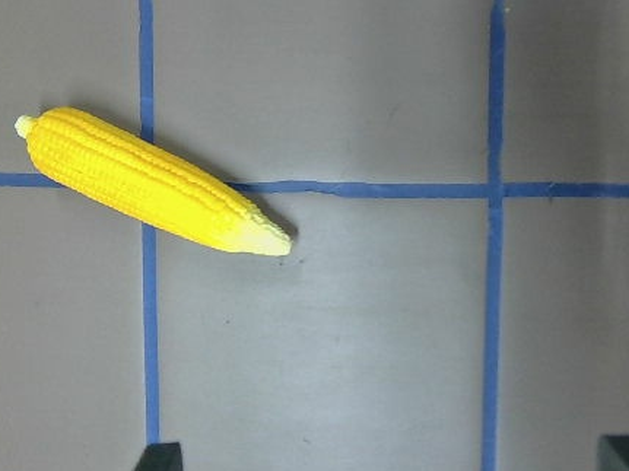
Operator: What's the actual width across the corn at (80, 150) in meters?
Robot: Best guess: 0.045 m.
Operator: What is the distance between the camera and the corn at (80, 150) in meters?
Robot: Somewhere near 0.421 m.
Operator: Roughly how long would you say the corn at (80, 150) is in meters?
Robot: Best guess, 0.197 m.
